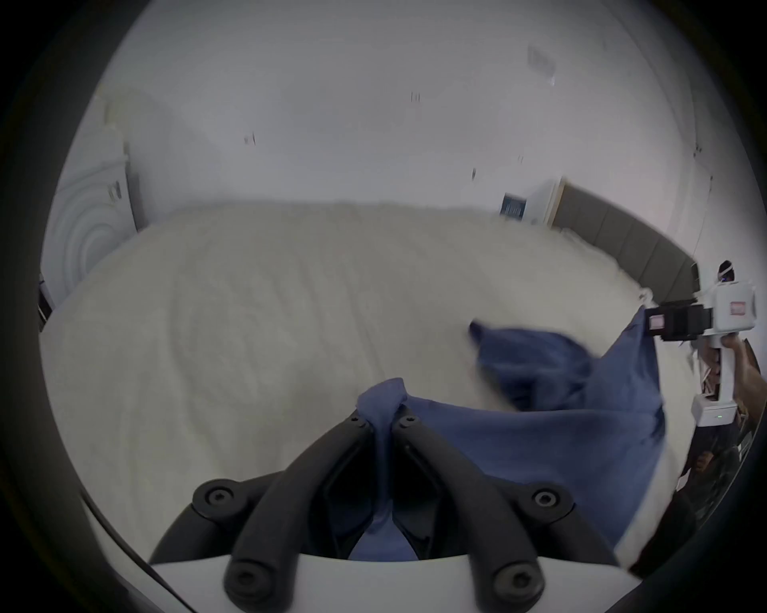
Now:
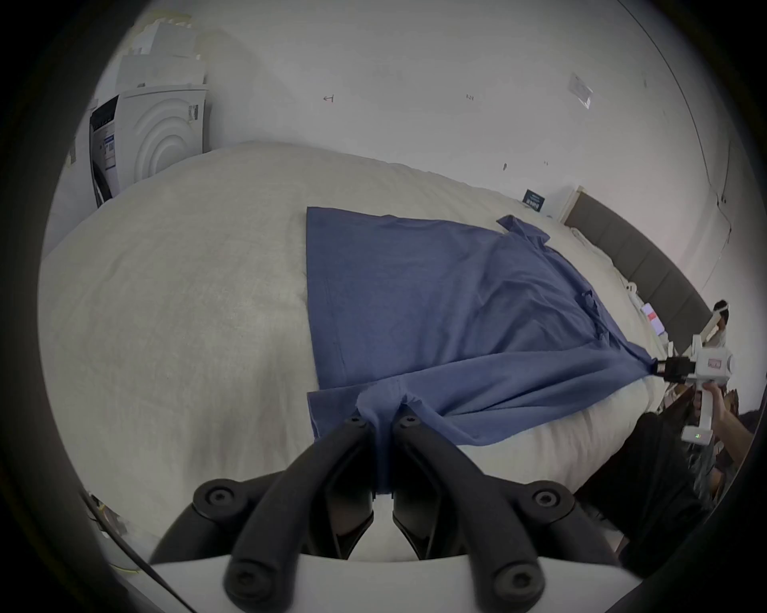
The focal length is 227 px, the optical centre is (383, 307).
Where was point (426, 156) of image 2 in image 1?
[375, 184]
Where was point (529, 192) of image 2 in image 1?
[506, 198]
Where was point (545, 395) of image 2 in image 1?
moved
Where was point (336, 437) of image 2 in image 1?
on the gripper
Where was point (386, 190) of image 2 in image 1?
[285, 280]
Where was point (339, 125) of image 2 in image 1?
[267, 169]
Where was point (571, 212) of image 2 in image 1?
[557, 210]
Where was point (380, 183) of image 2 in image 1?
[282, 264]
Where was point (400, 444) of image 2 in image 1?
on the gripper
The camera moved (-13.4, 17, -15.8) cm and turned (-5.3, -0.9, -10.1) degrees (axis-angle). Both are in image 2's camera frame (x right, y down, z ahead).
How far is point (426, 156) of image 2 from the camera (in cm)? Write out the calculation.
Same point in image 1: (375, 184)
Lens distortion: too large to triangulate
Depth by eye ≈ 96.3 cm
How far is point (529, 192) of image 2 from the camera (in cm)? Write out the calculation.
Same point in image 1: (506, 198)
Lens distortion: too large to triangulate
Depth by eye ≈ 110.3 cm
